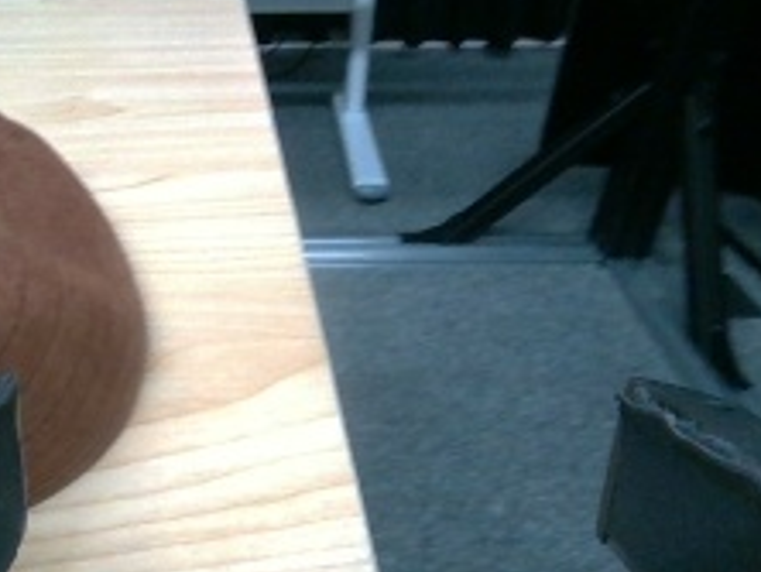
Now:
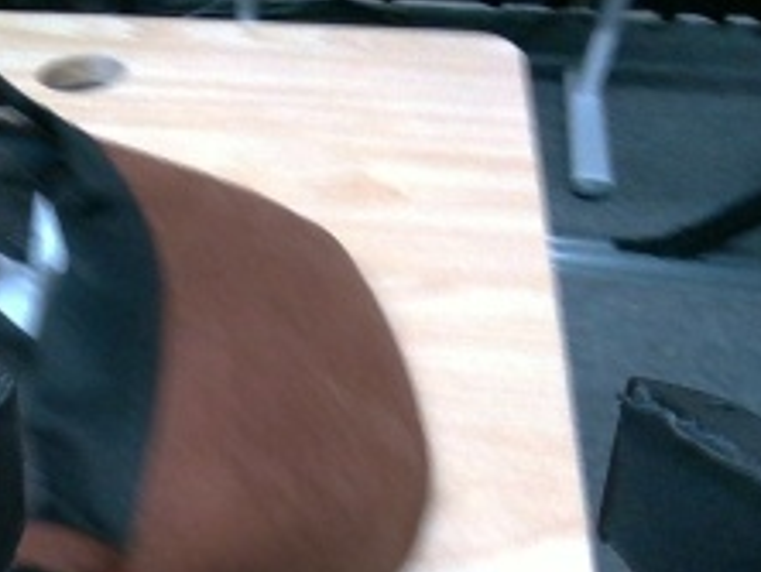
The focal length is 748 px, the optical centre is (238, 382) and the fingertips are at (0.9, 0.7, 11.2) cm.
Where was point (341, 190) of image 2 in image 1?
[57, 114]
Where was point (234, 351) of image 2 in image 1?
out of view
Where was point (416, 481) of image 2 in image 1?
[125, 329]
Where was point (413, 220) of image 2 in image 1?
[134, 128]
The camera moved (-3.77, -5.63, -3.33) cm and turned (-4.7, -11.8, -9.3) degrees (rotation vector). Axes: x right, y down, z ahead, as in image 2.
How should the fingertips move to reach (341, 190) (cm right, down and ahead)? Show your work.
Same point in image 1: (57, 114)
Lens distortion: small
With the camera's turn undone = (57, 114) rotated by (4.7, 11.8, 9.3) degrees = (261, 36)
Disparity in y = 36 - 190 = -154 px
Pixels from centre = 36 - 382 = -346 px
Depth = (focal length * move down - pixels from centre * move ahead) / disparity = (748 * (-5.63) - (-346) * (-3.33)) / (-154) = (-4211.24 - 1152.18) / (-154) = -5363.42 / (-154) = 34.8 cm
Right of the camera = (x - centre x) * depth / focal length = (341 - 238) * 34.8 / 748 = 4.8 cm
Down from the camera = (y - centre y) * depth / focal length = (190 - 382) * 34.8 / 748 = -8.9 cm
From the fingertips = (right, down, depth) - fingertips = (4.8, -8.9, 34.8) - (0.9, 0.7, 11.2) = (3.9, -9.6, 23.6) cm
Would the fingertips close on that exact spot? no
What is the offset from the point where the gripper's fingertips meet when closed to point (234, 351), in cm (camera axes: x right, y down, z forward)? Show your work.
Same point in image 1: out of view, so can't triangulate
Depth: about 20.9 cm
Right of the camera = (x - centre x) * depth / focal length = (234 - 238) * 20.9 / 748 = -0.1 cm
Down from the camera = (y - centre y) * depth / focal length = (351 - 382) * 20.9 / 748 = -0.9 cm
From the fingertips = (right, down, depth) - fingertips = (-0.1, -0.9, 20.9) - (0.9, 0.7, 11.2) = (-1.0, -1.6, 9.7) cm
Would the fingertips close on that exact spot? no
